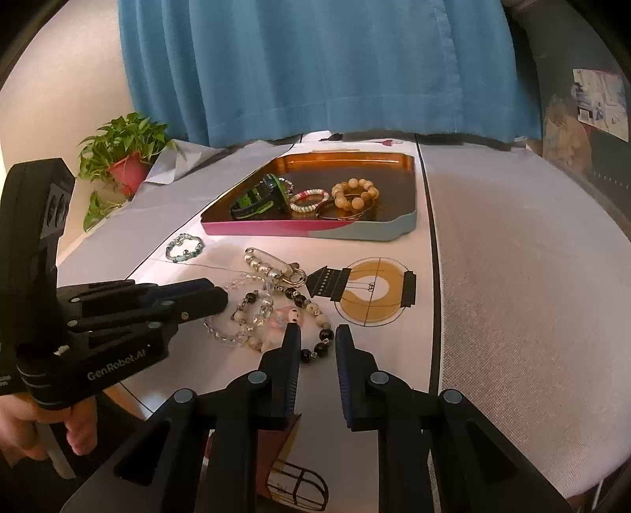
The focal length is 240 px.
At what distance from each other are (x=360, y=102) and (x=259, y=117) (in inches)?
12.25

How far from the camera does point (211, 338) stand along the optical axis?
14.6 centimetres

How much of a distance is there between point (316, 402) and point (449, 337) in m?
0.081

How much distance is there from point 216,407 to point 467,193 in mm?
318

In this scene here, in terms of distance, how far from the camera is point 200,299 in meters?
0.143

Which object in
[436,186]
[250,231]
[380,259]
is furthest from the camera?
[436,186]

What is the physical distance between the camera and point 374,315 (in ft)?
0.466

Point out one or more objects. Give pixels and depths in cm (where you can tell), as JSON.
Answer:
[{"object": "white cloth", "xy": [512, 276], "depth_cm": 14.0}, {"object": "potted plant", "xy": [126, 157], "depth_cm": 51.8}, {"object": "black-and-cream bracelet", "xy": [318, 349]}, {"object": "yellow bulb", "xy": [370, 294], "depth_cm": 15.6}]

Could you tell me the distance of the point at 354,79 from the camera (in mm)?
428

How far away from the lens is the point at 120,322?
9.1 centimetres

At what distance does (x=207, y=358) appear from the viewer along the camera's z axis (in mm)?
134

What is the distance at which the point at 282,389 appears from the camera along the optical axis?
0.071m

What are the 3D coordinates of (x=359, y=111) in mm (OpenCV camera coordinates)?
(100, -363, 480)

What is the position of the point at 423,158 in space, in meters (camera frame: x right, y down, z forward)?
(0.193, -0.196, 0.378)

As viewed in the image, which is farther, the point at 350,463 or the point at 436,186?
the point at 436,186

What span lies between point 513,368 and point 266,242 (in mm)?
221

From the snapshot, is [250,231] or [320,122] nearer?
[250,231]

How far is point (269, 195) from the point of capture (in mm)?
250
